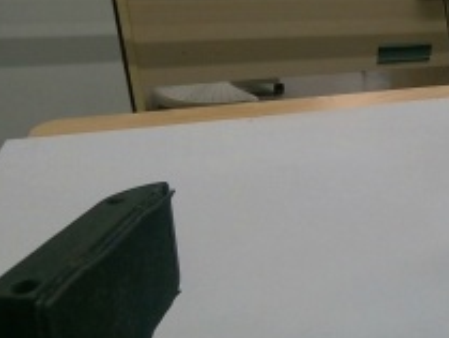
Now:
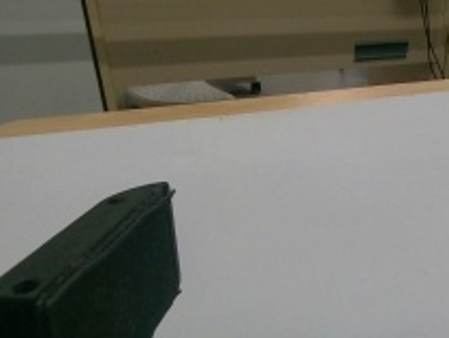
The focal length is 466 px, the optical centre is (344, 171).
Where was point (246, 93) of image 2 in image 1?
[270, 94]
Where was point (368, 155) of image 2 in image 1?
[394, 157]
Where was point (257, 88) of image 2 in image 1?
[280, 90]
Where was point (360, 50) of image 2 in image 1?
[383, 52]
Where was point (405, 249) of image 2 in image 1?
[430, 250]
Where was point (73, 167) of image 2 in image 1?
[111, 165]
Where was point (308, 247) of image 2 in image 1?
[336, 246]
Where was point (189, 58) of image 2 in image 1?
[215, 60]
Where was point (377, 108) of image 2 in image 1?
[402, 111]
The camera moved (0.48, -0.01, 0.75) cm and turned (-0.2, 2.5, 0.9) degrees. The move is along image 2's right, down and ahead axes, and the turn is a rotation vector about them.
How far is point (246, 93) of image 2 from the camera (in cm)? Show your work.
Same point in image 1: (270, 94)
Lens distortion: small
Corrected for the turn = (270, 94) rotated by (0.2, -2.5, -0.9) degrees = (248, 93)
Parallax in x = 248 - 246 = 2 px, too small to triangulate
Estimated depth ≈ 206.3 cm
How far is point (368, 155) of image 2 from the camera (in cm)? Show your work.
Same point in image 1: (394, 157)
Lens distortion: small
Corrected for the turn = (394, 157) rotated by (0.2, -2.5, -0.9) degrees = (373, 155)
Parallax in x = 373 - 368 = 5 px, too small to triangulate
Estimated depth ≈ 37.3 cm
